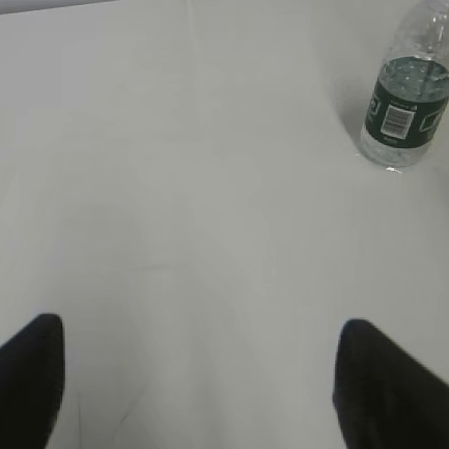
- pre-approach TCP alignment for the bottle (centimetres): right by 17.2, up by 3.2
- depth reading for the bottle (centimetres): 40.1
